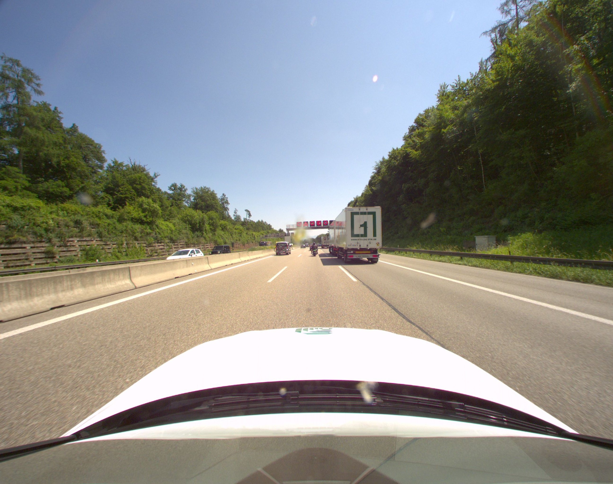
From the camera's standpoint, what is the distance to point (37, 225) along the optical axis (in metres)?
25.1

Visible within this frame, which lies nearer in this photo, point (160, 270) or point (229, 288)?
point (229, 288)

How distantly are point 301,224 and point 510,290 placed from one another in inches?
2380

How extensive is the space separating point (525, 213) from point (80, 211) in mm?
48907

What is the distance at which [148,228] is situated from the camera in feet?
138

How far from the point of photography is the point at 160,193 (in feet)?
254

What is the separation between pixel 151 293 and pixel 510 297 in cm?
1031

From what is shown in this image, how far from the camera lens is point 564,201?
1582cm

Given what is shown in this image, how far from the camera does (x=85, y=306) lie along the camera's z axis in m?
5.75

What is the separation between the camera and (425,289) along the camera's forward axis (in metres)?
7.15

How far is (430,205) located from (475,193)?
32.8 ft

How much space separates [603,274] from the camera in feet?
24.9

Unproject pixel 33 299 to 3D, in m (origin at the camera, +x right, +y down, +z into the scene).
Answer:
(-6.42, 1.34, 5.31)

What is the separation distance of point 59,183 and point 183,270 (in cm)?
5364

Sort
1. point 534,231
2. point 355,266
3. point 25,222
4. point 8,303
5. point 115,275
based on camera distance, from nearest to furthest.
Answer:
point 8,303 → point 115,275 → point 355,266 → point 534,231 → point 25,222

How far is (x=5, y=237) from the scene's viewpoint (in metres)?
22.1

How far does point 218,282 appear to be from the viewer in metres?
9.13

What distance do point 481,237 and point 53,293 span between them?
22506mm

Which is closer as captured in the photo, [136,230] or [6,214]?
[6,214]

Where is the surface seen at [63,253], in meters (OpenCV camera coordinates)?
(-28.99, 1.54, 26.89)

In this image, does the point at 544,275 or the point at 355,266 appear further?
the point at 355,266

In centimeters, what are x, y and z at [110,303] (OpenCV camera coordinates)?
(-530, 164, 606)

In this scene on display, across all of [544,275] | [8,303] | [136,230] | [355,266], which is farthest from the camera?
[136,230]
